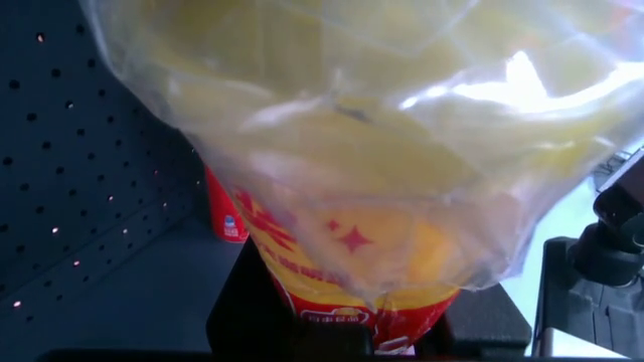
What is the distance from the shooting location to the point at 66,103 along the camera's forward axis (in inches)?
9.56

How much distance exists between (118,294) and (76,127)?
0.546 feet

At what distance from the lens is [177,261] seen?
1.175 ft

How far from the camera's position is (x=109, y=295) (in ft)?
1.041

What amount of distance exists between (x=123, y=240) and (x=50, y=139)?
0.133 metres

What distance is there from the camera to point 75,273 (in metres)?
0.302

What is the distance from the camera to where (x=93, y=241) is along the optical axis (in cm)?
30.6

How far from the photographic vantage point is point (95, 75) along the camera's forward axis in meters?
0.249

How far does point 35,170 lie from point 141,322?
15.9 centimetres

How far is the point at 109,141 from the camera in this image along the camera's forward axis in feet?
0.922

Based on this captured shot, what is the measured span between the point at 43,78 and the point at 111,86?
0.157ft

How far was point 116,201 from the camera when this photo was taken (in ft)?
1.024

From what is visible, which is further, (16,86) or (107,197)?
(107,197)

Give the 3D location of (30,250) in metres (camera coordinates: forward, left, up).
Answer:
(0.260, 0.232, -0.052)

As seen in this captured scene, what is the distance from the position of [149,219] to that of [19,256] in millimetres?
115

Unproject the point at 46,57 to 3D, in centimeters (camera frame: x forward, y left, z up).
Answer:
(21.7, 18.3, 8.5)

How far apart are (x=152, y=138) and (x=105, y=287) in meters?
0.155

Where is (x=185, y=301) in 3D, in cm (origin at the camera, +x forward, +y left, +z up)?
(32.9, 13.7, -11.6)

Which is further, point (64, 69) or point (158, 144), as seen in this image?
point (158, 144)

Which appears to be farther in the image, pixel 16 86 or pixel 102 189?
pixel 102 189

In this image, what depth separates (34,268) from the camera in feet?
0.884
